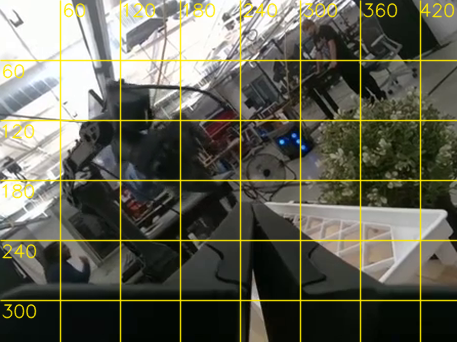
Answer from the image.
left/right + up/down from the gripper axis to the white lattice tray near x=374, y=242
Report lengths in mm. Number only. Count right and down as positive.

(120, 107)

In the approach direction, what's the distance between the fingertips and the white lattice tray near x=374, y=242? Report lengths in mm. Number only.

142

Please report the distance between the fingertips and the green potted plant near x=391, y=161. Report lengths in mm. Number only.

305

